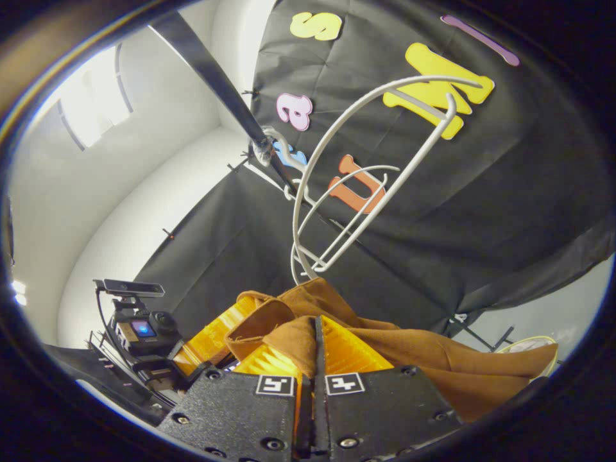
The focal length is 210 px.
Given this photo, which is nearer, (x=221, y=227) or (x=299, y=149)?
(x=299, y=149)

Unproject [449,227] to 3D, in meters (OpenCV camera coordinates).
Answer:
(0.638, -0.022, 0.770)

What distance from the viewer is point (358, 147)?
0.772 m

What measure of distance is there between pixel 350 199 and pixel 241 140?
1525 mm

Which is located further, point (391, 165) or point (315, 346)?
point (391, 165)

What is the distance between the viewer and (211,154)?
1736 mm

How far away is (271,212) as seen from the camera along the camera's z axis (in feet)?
3.722

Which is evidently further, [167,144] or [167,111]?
[167,144]

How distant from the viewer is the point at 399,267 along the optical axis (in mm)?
1021

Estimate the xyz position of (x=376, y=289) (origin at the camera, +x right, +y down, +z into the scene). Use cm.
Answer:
(38.8, 37.3, 106.8)

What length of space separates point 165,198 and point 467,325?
261.7 centimetres

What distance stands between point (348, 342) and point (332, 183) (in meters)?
0.953

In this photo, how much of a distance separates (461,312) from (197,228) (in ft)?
6.225

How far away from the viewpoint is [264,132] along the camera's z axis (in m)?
0.225

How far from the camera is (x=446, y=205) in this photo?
0.716m

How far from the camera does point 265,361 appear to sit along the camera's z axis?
85mm

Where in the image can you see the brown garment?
(410,350)

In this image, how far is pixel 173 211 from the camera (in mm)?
1446
